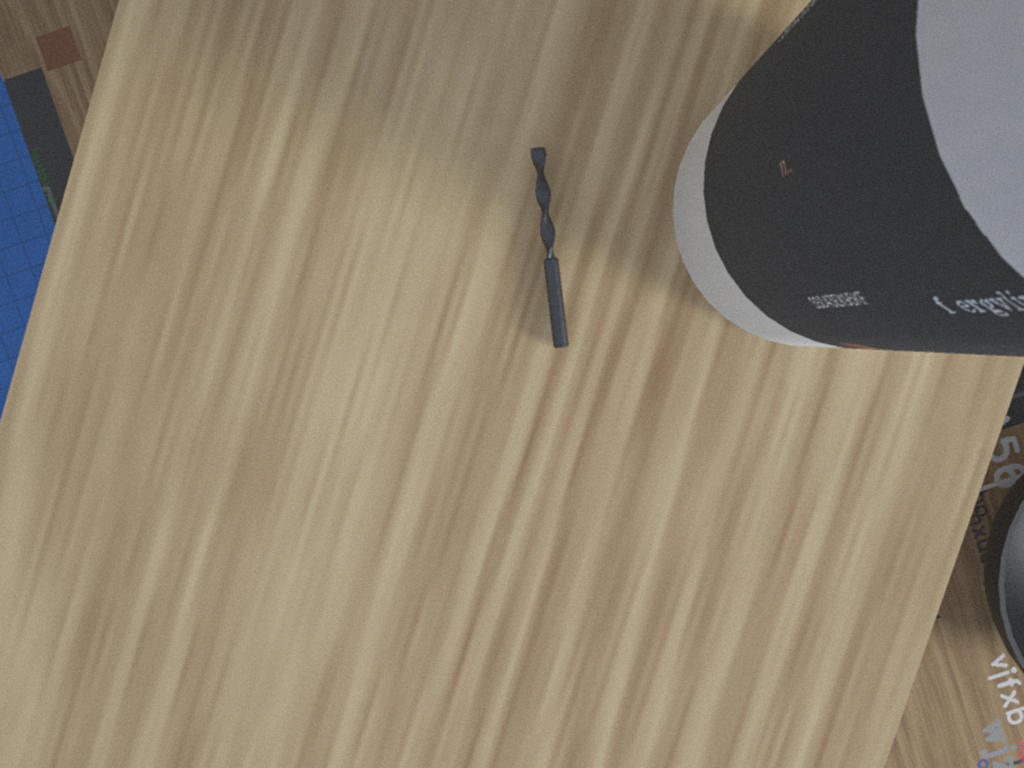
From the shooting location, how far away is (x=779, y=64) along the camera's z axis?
0.507 ft

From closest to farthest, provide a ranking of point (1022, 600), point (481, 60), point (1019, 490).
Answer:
point (481, 60), point (1019, 490), point (1022, 600)

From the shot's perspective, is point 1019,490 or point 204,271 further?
point 1019,490

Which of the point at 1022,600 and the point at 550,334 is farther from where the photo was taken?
the point at 1022,600

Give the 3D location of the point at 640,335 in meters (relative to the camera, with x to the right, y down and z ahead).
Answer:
(0.035, -0.013, 0.250)

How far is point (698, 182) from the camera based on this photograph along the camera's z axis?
215mm

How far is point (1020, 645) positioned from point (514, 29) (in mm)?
513

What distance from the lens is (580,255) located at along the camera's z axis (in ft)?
0.817

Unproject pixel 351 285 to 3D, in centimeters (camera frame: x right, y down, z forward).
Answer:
(-4.4, -2.7, 24.9)

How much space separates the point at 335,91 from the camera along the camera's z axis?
0.809 feet

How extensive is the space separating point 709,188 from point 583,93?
62 mm

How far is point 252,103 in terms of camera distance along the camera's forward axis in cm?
24.7

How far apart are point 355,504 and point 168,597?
0.193 ft

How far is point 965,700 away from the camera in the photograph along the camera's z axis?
594 mm

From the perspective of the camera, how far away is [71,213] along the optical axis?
248 mm

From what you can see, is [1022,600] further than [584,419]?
Yes

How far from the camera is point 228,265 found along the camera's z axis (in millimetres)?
249

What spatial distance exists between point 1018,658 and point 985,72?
0.530m

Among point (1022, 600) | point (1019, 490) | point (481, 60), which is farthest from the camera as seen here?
point (1022, 600)

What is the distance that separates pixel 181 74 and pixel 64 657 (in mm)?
165

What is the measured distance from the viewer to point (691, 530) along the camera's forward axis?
0.253m

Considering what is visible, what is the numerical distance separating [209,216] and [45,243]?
1.213 metres

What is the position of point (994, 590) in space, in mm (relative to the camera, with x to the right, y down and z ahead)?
(278, 119, 523)
